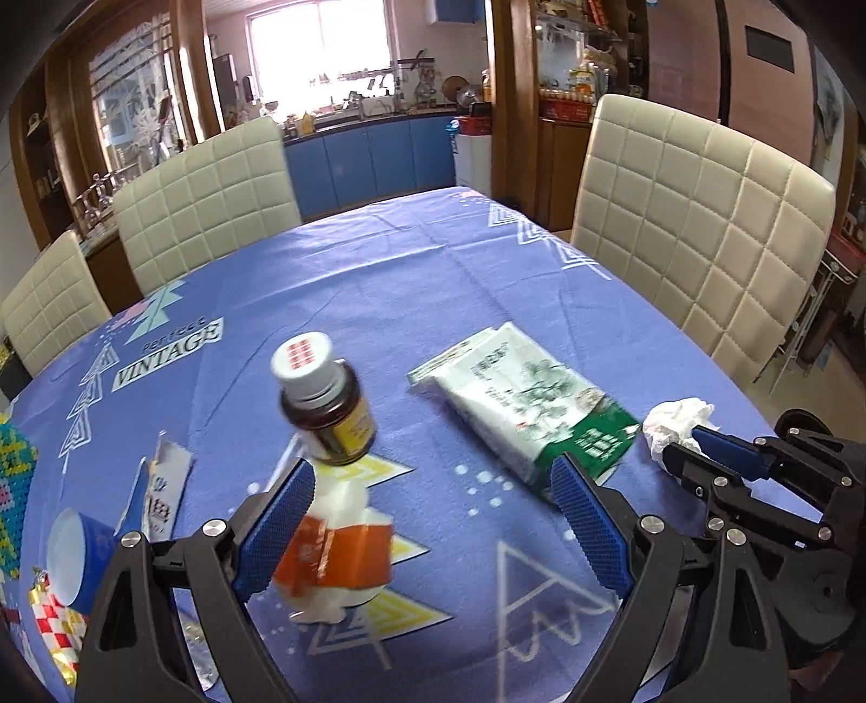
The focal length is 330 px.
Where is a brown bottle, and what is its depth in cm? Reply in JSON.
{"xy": [323, 401], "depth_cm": 14.7}
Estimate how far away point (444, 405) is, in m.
0.201
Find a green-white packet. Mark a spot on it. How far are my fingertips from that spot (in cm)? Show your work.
Where the fingertips would meet: at (432, 454), depth ≈ 13.1 cm
Green-white packet: at (533, 411), depth ≈ 15.8 cm
Forward = object depth − fingertip depth = 15.8 − 13.1 = 2.7 cm
Right of the fingertips ≈ 5.0 cm
Down from the fingertips ≈ -1.3 cm
Distance = √(forward² + right² + down²) = √(2.7² + 5.0² + (-1.3)²) = 5.8 cm
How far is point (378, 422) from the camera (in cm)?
19.7
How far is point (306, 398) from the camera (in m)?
0.143
